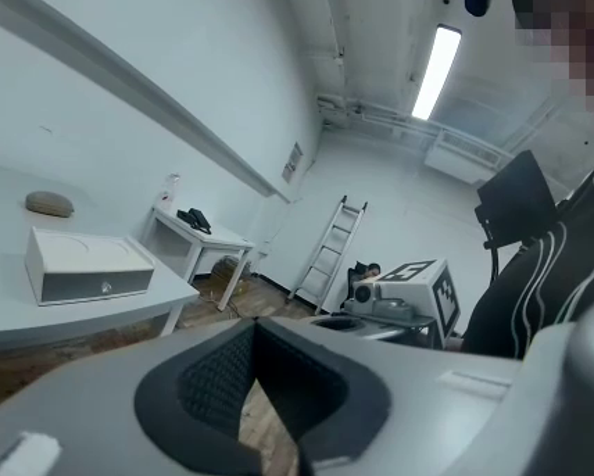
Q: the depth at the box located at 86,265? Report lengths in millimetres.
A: Depth: 256 millimetres.
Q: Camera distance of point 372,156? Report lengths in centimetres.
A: Maybe 344.5 centimetres.
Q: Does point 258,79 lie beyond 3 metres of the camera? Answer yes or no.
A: No.
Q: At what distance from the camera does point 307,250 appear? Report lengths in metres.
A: The camera is 3.538 metres from point 307,250.
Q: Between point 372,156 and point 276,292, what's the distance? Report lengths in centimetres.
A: They're about 283.3 centimetres apart.
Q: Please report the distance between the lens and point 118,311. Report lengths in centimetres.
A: About 29.8 centimetres.
